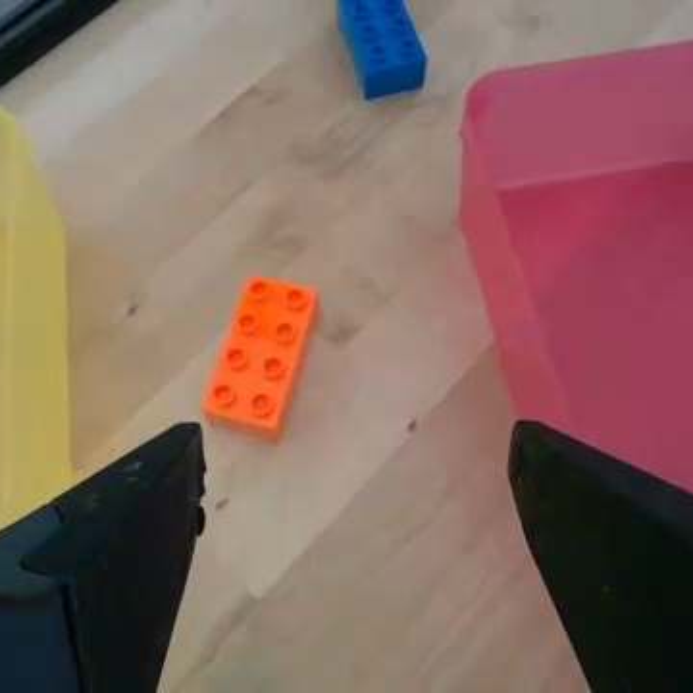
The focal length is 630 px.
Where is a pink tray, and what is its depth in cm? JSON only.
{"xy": [684, 208], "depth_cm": 28.8}
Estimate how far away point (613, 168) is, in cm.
29.8
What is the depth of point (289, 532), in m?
0.244
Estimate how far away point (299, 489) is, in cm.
25.1
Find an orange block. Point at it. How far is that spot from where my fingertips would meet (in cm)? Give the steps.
Where the fingertips would meet: pixel (355, 461), depth ≈ 11.0 cm
Orange block: pixel (247, 397), depth ≈ 24.9 cm
Forward = object depth − fingertip depth = 24.9 − 11.0 = 13.9 cm
Right of the fingertips ≈ -3.0 cm
Down from the fingertips ≈ -0.1 cm
Total distance = √(forward² + right² + down²) = √(13.9² + (-3.0)² + (-0.1)²) = 14.2 cm
